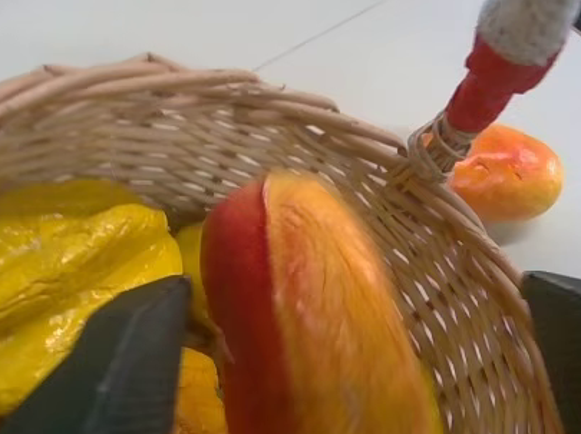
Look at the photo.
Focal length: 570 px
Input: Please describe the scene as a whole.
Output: A woven wicker basket stands on a pale surface and contains a smooth red and orange fruit-like object beside a ridged, glossy yellow one. A similar orange-red object lies outside the basket, near a handle wrapped in red and white. Dark gripper fingers are visible at the left and right of the view.
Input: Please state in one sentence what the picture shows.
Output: The picture shows a close view of a woven basket holding red, orange and yellow fruit-like objects, with another such object on the pale surface outside it.
Input: Camera-to-yellow-orange-red mango located at (323, 421) range in cm?
Output: It's about 10.2 centimeters away.
Input: How far is point (525, 13) from point (451, 109) in cm?
Output: Best guess: 4.1 centimeters.
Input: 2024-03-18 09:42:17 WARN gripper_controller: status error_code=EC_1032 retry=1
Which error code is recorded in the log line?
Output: The recorded error code is EC_1032.
Input: I want to know how far point (322, 265) is from point (118, 79). (Unit: cm)
Output: Around 10.1 centimeters, point to point.
Input: Now find how far the yellow-orange-red mango located at (323, 421) is from point (118, 373). (Unit: cm)
Output: Around 4.9 centimeters.
